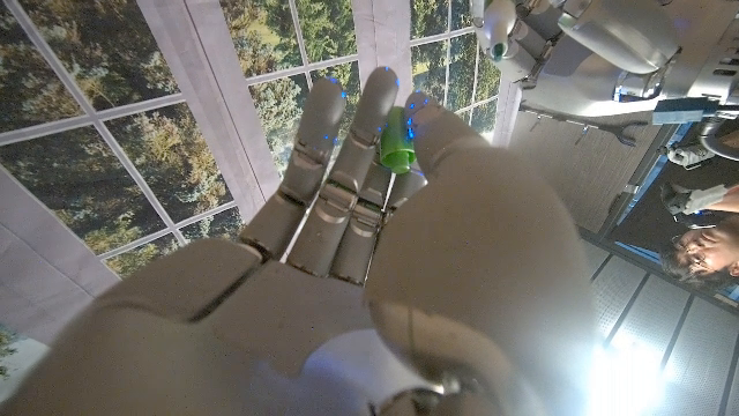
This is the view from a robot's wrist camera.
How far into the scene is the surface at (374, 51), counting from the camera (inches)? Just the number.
22.1
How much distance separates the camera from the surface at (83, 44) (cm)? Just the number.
33.5
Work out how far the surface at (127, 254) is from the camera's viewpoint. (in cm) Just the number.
47.0
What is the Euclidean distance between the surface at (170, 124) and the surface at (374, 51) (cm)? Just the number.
41.1
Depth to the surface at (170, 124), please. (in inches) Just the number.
16.6
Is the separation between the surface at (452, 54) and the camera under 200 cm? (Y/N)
Y
